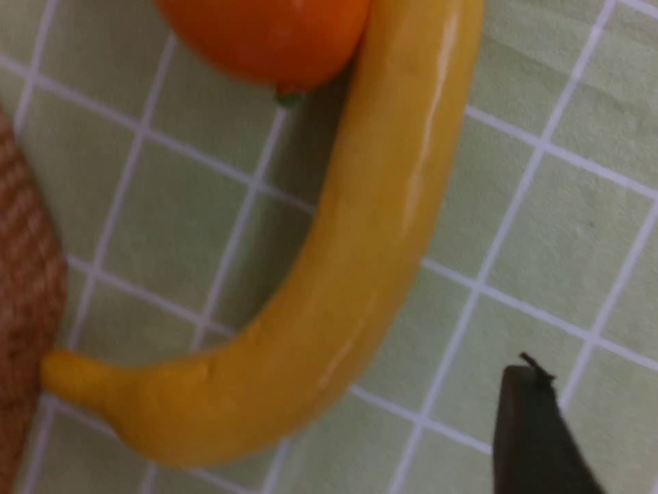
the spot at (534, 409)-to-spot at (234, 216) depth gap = 4.6 in
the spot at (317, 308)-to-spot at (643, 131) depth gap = 1.3 in
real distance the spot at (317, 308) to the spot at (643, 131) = 4.7 in
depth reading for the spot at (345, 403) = 8.3 in
